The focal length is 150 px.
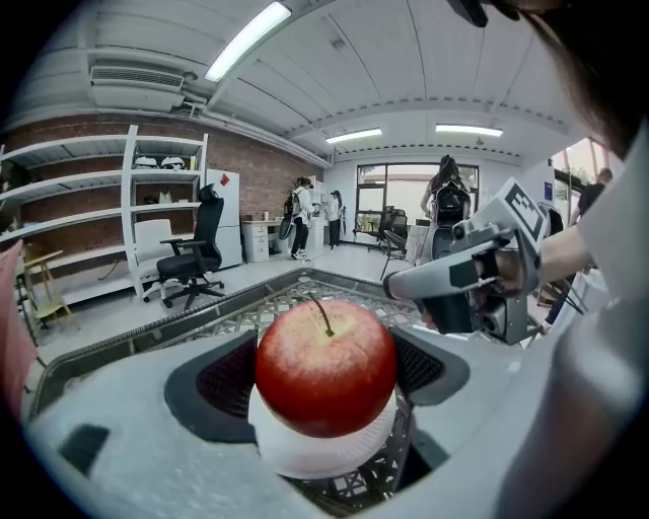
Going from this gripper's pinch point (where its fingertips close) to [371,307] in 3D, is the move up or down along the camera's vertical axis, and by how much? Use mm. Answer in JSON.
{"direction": "down", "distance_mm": 51}

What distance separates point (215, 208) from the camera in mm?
1247

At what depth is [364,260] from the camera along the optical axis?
321.3 cm

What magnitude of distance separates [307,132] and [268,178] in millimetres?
1360

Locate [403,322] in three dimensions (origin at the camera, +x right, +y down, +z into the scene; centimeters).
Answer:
(13.7, 11.8, 24.2)

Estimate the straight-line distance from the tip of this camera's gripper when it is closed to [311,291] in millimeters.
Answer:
243

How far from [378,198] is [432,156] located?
6.468 ft

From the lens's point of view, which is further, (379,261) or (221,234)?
(379,261)

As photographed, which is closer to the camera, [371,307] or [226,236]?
[371,307]

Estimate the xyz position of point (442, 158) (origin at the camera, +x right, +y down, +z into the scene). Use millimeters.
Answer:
(1213, -1009, 1201)

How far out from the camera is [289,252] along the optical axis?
3.42 m

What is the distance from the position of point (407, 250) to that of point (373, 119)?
109.02 inches

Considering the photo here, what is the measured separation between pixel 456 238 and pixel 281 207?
3.89 metres

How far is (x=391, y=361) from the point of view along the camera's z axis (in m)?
0.09

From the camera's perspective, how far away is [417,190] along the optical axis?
3.81 meters

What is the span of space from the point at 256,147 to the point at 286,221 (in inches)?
70.79

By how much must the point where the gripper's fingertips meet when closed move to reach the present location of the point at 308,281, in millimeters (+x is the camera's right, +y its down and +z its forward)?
(-51, 13, 287)

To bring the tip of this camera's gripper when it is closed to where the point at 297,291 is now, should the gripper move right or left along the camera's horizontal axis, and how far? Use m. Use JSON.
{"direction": "left", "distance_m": 0.071}

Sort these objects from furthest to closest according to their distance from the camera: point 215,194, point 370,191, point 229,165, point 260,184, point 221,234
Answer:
1. point 370,191
2. point 260,184
3. point 229,165
4. point 221,234
5. point 215,194

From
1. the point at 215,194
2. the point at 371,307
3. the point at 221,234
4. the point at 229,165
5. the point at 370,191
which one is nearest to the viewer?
the point at 371,307

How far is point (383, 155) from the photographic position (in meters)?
3.71

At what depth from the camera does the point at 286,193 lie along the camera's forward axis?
370.4 cm

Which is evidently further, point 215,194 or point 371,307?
point 215,194

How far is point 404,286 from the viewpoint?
0.377ft

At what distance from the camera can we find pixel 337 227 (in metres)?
4.43

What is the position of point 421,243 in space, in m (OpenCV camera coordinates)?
(1.095, -0.139, 1.585)

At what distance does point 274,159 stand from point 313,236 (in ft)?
7.07
